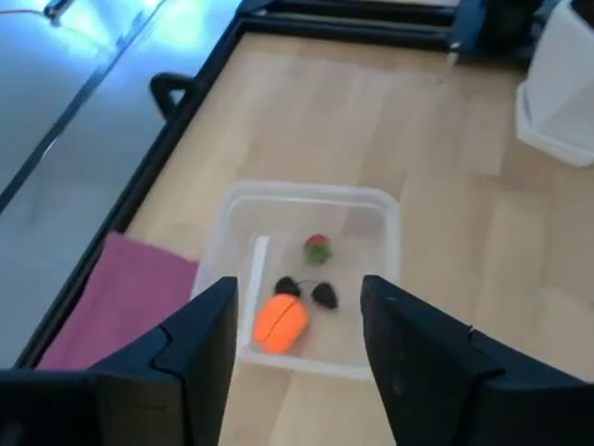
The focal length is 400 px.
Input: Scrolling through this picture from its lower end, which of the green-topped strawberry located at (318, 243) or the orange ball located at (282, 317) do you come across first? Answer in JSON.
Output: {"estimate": "the orange ball"}
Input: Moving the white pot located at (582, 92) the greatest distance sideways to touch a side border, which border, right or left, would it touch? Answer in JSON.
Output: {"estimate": "left"}
